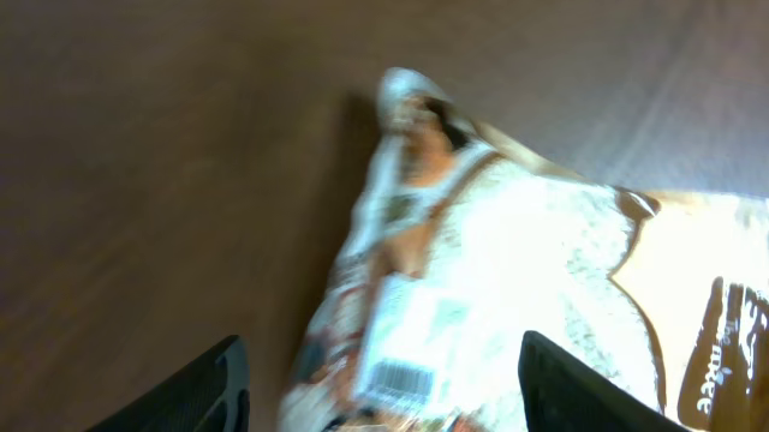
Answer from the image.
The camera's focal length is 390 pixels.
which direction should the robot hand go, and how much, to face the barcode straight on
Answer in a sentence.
Move the gripper 0.3in to the right and 1.9in down.
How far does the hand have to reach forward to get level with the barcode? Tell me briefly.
1.3in along the approach axis.
